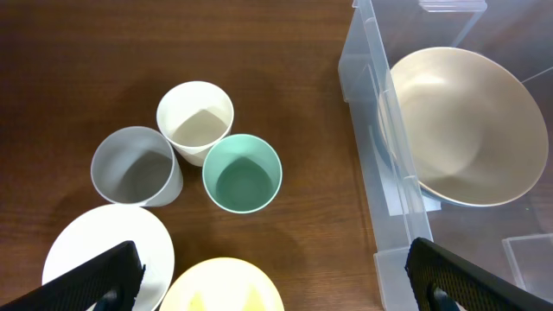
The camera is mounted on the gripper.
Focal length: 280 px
Measured from the fingertips, the grey cup near <135, 169> is 28 centimeters away.
Ignoring sideways offset, the green cup near <243, 167> is ahead of the fingertips along the gripper's axis by 23 centimeters.
Measured along the approach axis, the fingertips are short of the white cup near <194, 108> by 25 centimeters.
